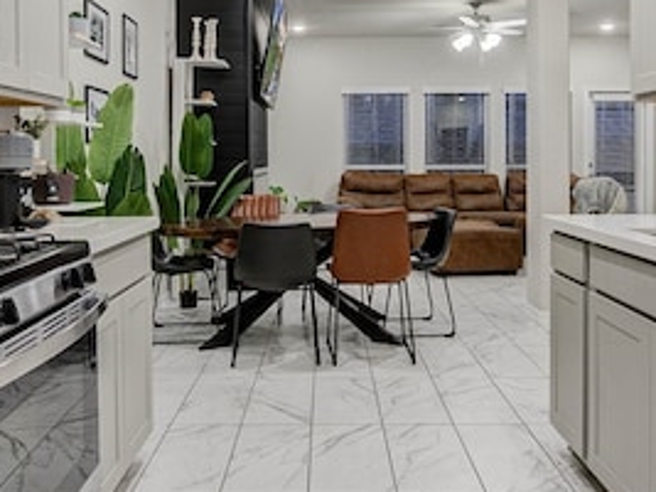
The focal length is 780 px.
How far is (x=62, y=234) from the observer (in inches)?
90.5

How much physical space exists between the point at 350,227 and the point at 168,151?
3025mm

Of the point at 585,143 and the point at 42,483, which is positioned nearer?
the point at 42,483

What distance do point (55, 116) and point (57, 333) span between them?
5.31 ft

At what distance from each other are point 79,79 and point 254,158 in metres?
3.29

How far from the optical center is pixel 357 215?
4.33m

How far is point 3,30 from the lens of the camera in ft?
7.61

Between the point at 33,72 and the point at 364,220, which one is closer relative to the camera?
the point at 33,72

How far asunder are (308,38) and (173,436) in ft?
25.4

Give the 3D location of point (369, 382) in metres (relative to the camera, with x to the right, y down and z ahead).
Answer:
(0.22, 0.70, 4.04)

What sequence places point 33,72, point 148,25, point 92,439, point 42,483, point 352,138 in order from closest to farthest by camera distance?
point 42,483, point 92,439, point 33,72, point 148,25, point 352,138

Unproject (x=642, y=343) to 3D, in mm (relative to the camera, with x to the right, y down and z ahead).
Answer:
(864, 264, 2129)

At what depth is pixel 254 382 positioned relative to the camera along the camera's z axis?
4023 millimetres

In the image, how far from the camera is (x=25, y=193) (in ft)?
8.48

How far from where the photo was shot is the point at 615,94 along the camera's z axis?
1051 cm

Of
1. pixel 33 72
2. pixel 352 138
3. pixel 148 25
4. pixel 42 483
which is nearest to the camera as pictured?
pixel 42 483

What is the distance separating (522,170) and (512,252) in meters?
2.39

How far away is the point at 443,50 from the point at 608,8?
2.18 metres

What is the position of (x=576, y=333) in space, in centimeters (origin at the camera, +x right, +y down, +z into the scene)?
(86, 30, 269)

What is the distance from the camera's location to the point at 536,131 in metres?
5.99

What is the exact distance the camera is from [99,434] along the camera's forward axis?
2.24 meters

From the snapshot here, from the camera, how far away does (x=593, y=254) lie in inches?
99.0

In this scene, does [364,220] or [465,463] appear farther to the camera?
[364,220]
